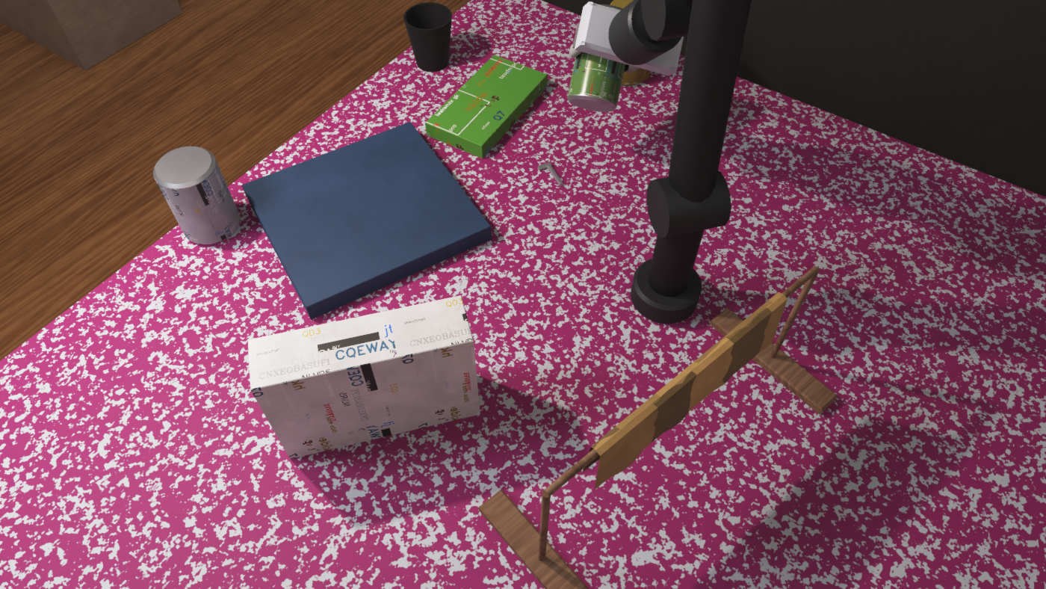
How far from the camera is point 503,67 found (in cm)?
117.2

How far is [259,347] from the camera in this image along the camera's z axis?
0.71 meters

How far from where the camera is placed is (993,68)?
1097 millimetres

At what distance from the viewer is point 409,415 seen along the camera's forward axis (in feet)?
2.62

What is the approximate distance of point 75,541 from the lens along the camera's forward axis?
2.463 ft

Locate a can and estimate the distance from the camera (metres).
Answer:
(197, 194), 0.914 metres

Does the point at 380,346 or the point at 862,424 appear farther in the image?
the point at 862,424

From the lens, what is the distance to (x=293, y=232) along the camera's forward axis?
962 millimetres

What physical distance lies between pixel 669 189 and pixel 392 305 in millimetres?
368

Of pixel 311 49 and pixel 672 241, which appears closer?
pixel 672 241

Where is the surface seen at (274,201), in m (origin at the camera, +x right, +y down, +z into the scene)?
(-0.329, -0.123, 0.996)

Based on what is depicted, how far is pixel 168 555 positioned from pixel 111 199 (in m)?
1.70

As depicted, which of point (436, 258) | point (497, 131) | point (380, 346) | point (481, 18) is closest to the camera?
point (380, 346)

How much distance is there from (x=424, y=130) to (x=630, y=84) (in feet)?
1.08

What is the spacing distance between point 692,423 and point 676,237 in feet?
0.68

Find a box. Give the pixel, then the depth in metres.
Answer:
[486,106], 1.115 metres

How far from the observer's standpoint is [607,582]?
0.73 meters

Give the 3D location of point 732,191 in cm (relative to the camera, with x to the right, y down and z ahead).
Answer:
(29.1, -14.3, 104.6)

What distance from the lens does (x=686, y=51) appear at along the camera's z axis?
0.67 metres
